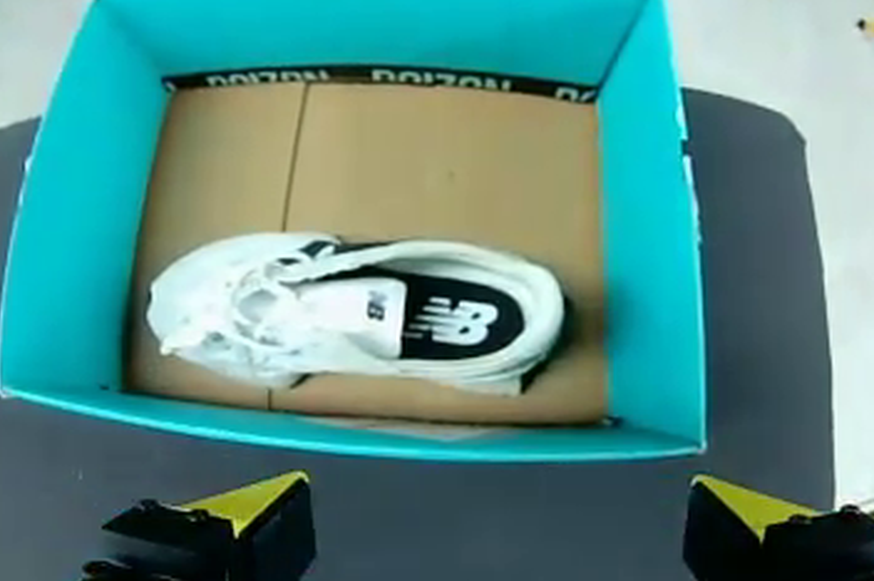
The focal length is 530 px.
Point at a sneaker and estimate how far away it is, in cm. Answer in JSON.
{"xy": [276, 309], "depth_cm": 29.6}
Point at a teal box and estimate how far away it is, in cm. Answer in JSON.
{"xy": [584, 36], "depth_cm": 34.4}
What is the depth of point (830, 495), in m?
0.40
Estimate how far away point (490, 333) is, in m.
0.34
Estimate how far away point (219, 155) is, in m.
0.39
